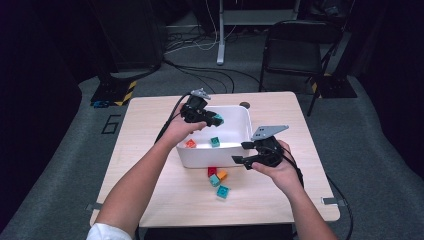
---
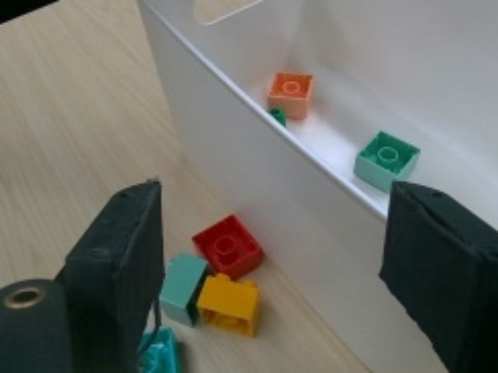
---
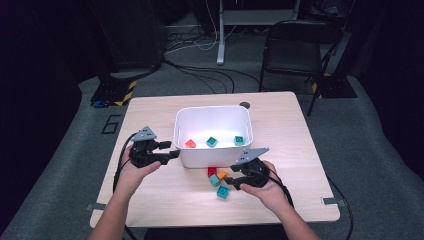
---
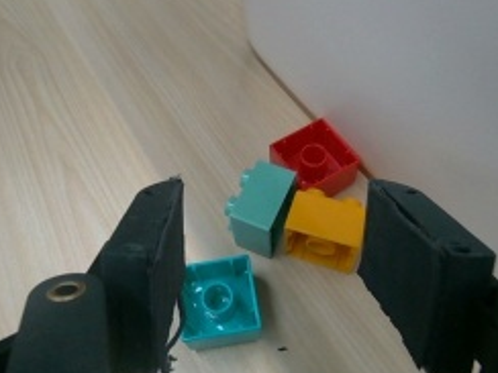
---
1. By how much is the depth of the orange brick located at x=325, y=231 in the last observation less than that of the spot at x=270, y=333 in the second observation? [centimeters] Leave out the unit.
8.1
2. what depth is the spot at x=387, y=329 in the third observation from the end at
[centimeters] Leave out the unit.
18.7
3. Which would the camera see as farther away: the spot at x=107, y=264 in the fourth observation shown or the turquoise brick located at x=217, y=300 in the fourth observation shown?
turquoise brick located at x=217, y=300 in the fourth observation shown
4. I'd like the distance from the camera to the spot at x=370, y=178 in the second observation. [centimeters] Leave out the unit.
31.2
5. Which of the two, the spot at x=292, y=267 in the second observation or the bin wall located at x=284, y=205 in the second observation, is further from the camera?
spot at x=292, y=267 in the second observation
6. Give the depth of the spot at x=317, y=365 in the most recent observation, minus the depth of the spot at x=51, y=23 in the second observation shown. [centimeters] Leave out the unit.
-29.1
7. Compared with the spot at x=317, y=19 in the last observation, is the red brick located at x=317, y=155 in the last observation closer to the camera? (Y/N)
N.
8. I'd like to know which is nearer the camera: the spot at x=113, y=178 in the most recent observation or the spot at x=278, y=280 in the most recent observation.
spot at x=278, y=280 in the most recent observation
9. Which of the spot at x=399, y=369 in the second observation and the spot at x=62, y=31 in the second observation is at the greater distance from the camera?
spot at x=62, y=31 in the second observation
